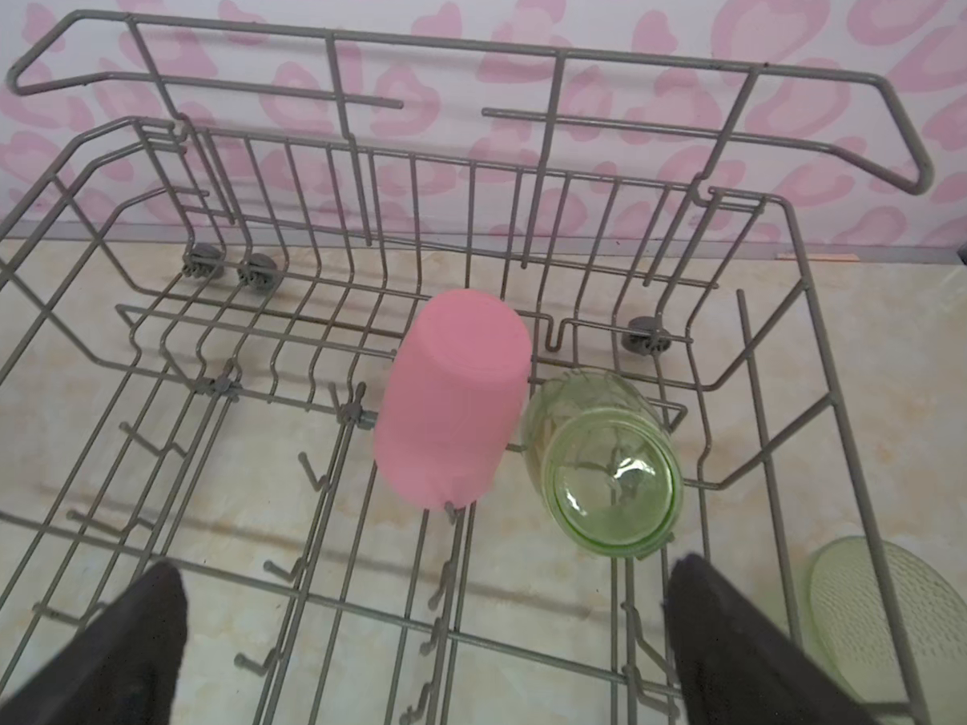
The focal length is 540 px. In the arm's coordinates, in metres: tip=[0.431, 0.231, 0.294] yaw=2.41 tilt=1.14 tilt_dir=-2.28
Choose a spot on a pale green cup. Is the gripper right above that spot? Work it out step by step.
Pale green cup: at (941, 646)
Going straight down, the gripper lands at: (434, 696)
Offset right in the picture ≈ 0.247 m
Offset up in the picture ≈ 0.012 m
Picture right, in the arm's axes = (cos(yaw), sin(yaw)) = (cos(2.41), sin(2.41)) = (-0.744, 0.668)
Picture up, in the arm's axes = (-sin(yaw), cos(yaw)) = (-0.668, -0.744)
Move = offset right · picture right + offset up · picture up = 0.247 · (-0.744, 0.668) + 0.012 · (-0.668, -0.744) = (-0.192, 0.156) m
Goal = tip + move = (0.431, 0.231) + (-0.192, 0.156) = (0.239, 0.387) m
Distance to move = √((-0.192)² + 0.156²) = 0.247 m
Lined up (within 0.02 m)? 0.247 ≥ 0.02, so no
